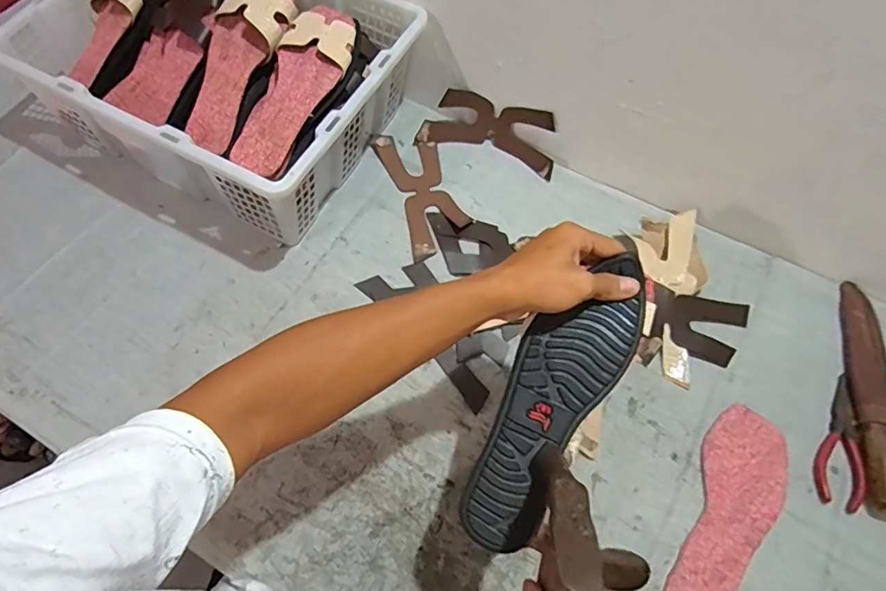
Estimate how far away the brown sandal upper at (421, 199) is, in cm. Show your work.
Opposite edges: (382, 135), (426, 259)
True size ≈ 18.8 cm
Size in pixels = √((426 − 382)² + (259 − 135)²) = 132 px
Focal length ≈ 530 px
Depth = focal length × true size / size in pixels = 530 × 18.8 / 132 = 75.5 cm
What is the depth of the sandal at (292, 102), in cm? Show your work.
Opposite edges: (337, 11), (255, 173)
True size ≈ 21.4 cm
Size in pixels = √((337 − 255)² + (173 − 11)²) = 182 px
Depth = focal length × true size / size in pixels = 530 × 21.4 / 182 = 62.3 cm
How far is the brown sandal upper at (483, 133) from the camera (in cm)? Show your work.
Opposite edges: (422, 125), (552, 164)
True size ≈ 19.8 cm
Size in pixels = √((552 − 422)² + (164 − 125)²) = 136 px
Depth = focal length × true size / size in pixels = 530 × 19.8 / 136 = 77.2 cm
